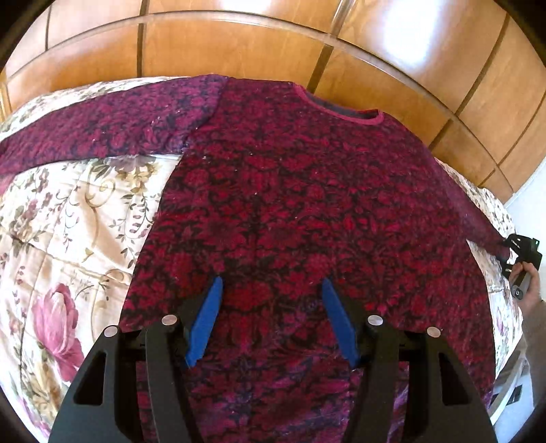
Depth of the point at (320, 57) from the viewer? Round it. Around 31 centimetres.
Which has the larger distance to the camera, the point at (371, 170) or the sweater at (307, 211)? The point at (371, 170) sits farther back.
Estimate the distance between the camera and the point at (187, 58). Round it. It's 30 centimetres away.
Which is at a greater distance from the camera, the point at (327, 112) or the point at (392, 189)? The point at (327, 112) is further away.
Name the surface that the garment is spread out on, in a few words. A bed with a floral cover
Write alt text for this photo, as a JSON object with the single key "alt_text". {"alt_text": "A dark red and black mottled long-sleeved top spread out on a floral bed cover, with black and blue gripper fingers in the foreground and a hand holding another gripper at the right."}
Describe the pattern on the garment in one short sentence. It is dark red or maroon, mottled all over with black.
